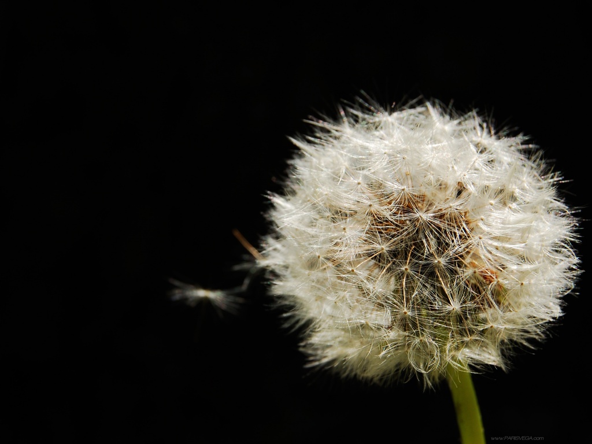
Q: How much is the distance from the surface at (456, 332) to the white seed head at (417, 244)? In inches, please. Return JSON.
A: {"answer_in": 0.5}
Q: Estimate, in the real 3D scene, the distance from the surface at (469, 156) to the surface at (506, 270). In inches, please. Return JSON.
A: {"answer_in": 0.7}
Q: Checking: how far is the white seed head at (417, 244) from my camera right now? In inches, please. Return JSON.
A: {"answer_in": 2.8}
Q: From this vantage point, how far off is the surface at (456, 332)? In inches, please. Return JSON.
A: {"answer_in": 2.8}
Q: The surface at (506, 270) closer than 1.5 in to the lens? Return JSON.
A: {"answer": false}
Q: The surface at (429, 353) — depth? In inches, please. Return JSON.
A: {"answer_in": 2.8}
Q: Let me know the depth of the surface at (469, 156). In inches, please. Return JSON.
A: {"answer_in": 3.0}
